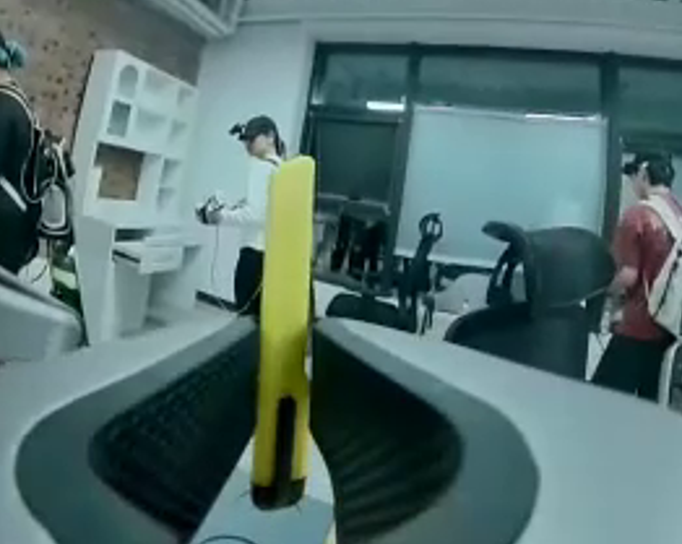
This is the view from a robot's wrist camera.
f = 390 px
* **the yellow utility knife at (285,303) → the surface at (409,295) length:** 2.60 m
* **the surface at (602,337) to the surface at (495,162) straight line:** 1.53 m
